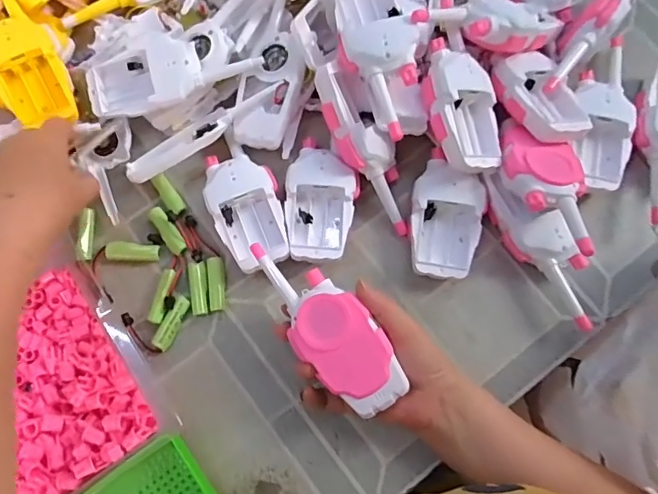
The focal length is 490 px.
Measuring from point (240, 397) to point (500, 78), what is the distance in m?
0.385

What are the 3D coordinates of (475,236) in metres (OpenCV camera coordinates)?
(0.134, -0.010, 0.469)

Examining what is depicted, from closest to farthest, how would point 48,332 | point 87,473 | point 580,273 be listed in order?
point 87,473 → point 48,332 → point 580,273

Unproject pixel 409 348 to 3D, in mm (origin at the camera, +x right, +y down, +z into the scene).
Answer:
(64, 83, 403)

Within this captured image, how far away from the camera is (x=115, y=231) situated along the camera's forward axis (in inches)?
18.35

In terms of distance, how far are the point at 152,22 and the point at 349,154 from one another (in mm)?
239

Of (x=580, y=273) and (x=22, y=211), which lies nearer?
(x=22, y=211)

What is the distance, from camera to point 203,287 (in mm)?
452

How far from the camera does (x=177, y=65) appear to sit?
43.9cm

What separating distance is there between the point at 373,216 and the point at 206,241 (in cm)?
16.5

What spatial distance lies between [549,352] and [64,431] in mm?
438

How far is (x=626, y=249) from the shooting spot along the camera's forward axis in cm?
50.2

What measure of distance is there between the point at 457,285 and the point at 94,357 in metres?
0.337

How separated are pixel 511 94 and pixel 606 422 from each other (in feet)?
1.042

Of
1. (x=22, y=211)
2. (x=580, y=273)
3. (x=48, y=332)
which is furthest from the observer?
(x=580, y=273)

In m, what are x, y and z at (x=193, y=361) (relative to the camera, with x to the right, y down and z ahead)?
(-0.126, 0.107, 0.440)

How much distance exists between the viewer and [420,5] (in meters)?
0.492

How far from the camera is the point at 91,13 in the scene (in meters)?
0.488

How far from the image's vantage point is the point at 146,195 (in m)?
0.475

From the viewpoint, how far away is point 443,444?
413 mm

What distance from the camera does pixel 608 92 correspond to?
507 mm

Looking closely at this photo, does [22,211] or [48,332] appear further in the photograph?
[48,332]

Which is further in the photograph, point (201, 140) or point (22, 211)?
point (201, 140)
